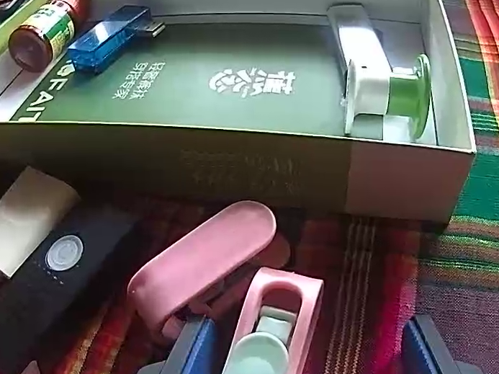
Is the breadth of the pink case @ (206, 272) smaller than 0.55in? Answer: nope
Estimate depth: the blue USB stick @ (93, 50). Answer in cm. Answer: 20.1cm from the camera.
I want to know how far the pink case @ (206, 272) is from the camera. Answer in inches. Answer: 4.5in from the camera.
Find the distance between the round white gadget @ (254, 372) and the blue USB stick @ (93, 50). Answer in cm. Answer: Straight line: 18.8cm.
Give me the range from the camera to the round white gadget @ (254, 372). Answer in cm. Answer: I'd estimate 9.8cm.
